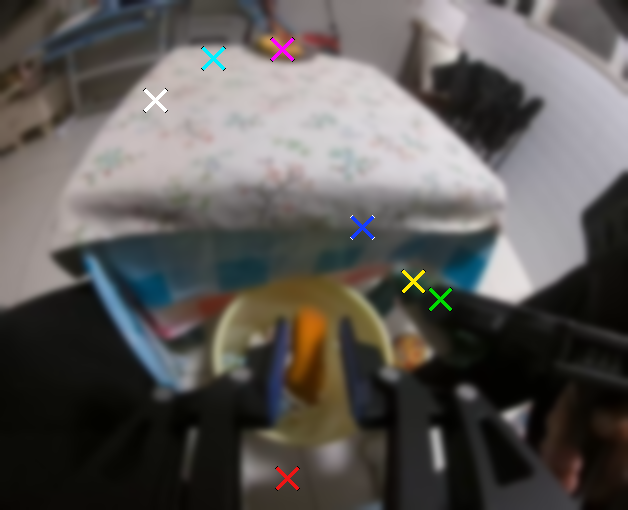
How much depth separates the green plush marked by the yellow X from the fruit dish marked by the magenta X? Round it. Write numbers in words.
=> Twenty-five centimetres.
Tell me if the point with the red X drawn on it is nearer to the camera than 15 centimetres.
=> No.
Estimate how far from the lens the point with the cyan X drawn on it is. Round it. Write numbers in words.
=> Thirty-four centimetres.
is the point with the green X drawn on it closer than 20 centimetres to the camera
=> Yes.
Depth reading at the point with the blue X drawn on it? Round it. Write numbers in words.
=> Twenty-three centimetres.
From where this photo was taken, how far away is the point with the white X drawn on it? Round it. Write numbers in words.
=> Twenty-one centimetres.
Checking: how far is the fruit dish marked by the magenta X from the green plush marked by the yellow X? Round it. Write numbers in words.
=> Forty-nine centimetres.
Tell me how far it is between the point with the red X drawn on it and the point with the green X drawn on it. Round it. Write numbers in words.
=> Forty-nine centimetres.
